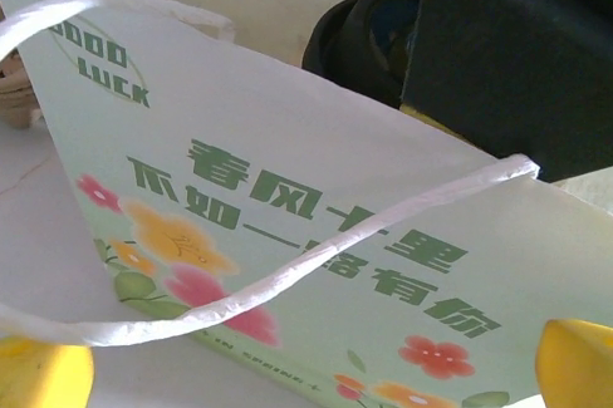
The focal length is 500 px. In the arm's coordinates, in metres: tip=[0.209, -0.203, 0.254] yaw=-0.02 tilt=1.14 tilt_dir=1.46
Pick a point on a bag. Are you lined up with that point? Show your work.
Bag: pixel (221, 165)
Spot straight below the gripper: below the picture
Error right in the picture ≈ -0.022 m
Error up in the picture ≈ 0.061 m
Picture right, in the arm's axes = (cos(yaw), sin(yaw)) = (cos(-0.02), sin(-0.02)) = (1.000, -0.020)
Picture up, in the arm's axes = (-sin(yaw), cos(yaw)) = (0.020, 1.000)
Move = error right · picture right + error up · picture up = -0.022 · (1.000, -0.020) + 0.061 · (0.020, 1.000) = (-0.021, 0.061) m
New position = tip + move = (0.209, -0.203) + (-0.021, 0.061) = (0.188, -0.142) m
Length of the move = √((-0.021)² + 0.061²) = 0.065 m
Lined up (within 0.02 m)? 0.065 ≥ 0.02, so no
